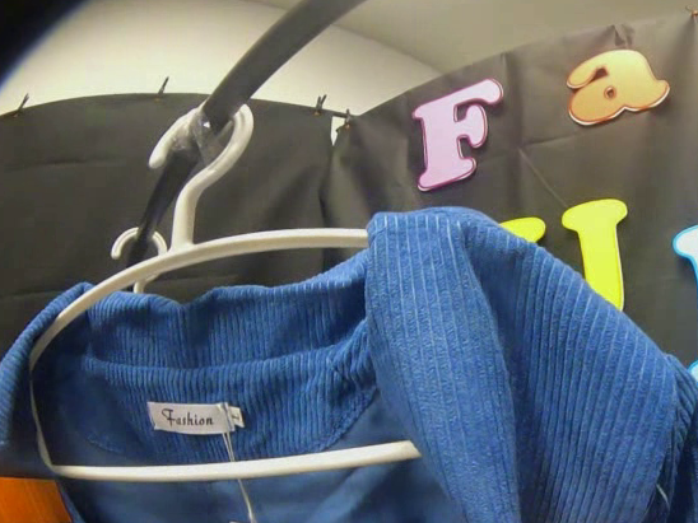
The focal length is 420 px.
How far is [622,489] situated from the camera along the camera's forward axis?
0.262 feet

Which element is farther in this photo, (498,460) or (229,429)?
(229,429)

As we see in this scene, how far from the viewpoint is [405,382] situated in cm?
11.4

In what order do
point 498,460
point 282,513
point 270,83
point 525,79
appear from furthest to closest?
point 270,83 > point 525,79 > point 282,513 > point 498,460

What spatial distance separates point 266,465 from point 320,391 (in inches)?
1.67

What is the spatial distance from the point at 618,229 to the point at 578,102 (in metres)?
0.372

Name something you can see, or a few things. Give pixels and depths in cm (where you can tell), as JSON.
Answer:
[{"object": "white tag", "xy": [195, 418], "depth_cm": 17.0}, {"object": "hanger", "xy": [208, 251]}]

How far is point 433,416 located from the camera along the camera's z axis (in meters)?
0.105

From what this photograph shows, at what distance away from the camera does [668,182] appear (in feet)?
1.771

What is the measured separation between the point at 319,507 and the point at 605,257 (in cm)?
65.9

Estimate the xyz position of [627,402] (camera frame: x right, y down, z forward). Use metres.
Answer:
(0.078, 0.045, 0.089)

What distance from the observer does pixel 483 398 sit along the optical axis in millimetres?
102

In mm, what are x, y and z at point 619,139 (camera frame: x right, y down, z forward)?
(483, -306, 640)

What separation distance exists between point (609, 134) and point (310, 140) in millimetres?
945

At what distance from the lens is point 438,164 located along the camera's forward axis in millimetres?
977

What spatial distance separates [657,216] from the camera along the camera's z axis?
54.1cm

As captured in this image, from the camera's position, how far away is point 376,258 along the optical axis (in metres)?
0.133

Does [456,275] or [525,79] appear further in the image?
[525,79]
